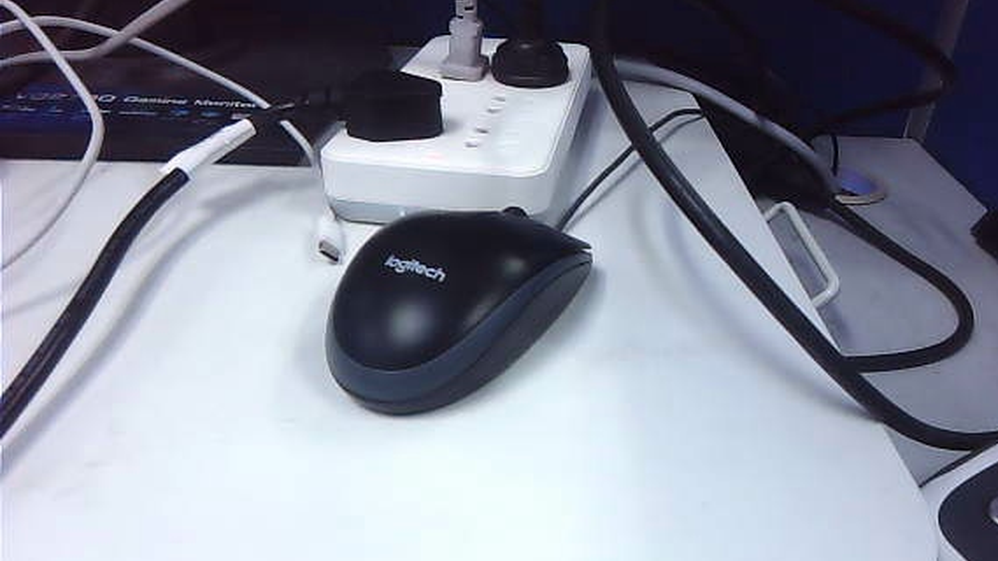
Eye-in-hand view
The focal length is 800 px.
Considering the location of the black mouse at <446, 295>, what displacement along the camera's left/right, up/down and forward/back would the white power strip at <497, 156> need to reach it?
1. left by 0 in, down by 2 in and back by 3 in
2. left by 0 in, up by 2 in and back by 3 in

1.

Is the black mouse wider than 5.2 in across?
1. Yes
2. No

2.

